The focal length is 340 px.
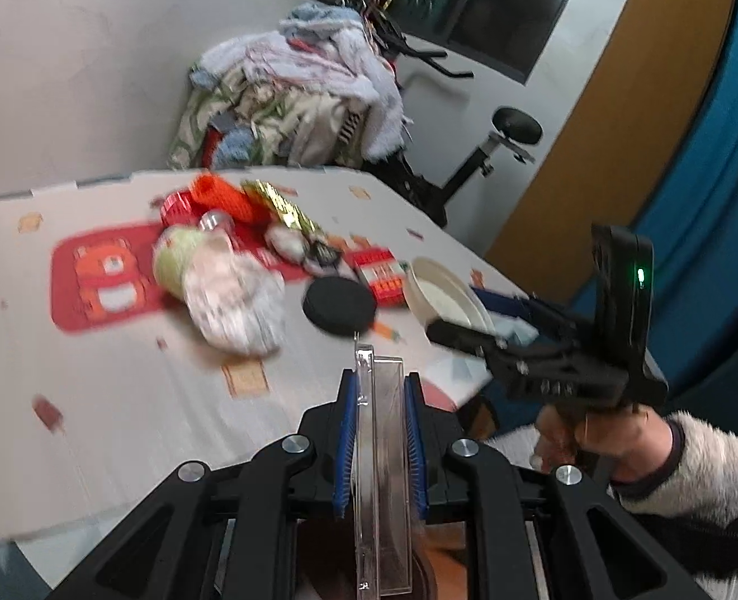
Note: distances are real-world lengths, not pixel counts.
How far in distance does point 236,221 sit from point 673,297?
2.915ft

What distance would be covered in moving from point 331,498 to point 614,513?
0.061 meters

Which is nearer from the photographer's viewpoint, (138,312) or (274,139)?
(138,312)

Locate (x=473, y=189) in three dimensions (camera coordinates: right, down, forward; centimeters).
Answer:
(47.9, -50.9, 147.7)

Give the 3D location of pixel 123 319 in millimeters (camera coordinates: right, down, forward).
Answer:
(-254, 22, 290)

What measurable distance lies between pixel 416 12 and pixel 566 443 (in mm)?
2118

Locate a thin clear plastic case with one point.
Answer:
(382, 479)

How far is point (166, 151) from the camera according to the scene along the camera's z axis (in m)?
1.082

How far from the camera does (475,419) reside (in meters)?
1.052

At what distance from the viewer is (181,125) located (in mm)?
1021

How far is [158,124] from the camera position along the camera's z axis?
970 millimetres

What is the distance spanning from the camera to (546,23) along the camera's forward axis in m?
1.003

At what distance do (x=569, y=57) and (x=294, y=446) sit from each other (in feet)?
5.453

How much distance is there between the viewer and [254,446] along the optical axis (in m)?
0.263

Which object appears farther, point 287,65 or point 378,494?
point 287,65

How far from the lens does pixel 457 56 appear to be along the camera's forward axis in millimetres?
1271

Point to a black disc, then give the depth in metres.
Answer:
(339,306), 0.404 metres

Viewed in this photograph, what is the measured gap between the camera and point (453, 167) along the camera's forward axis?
147.7 centimetres
